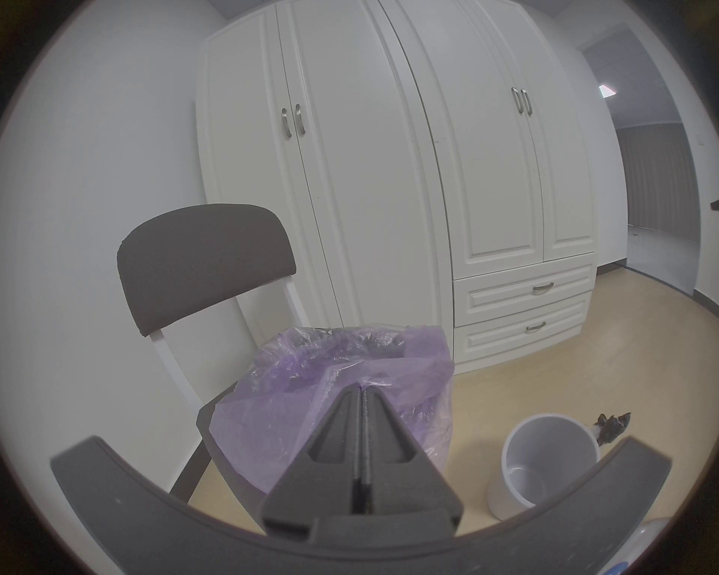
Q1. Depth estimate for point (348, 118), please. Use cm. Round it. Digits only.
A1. 47

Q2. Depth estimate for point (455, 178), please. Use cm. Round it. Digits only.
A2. 51

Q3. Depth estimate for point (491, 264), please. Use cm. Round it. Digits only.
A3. 59

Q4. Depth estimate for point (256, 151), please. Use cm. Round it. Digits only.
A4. 51

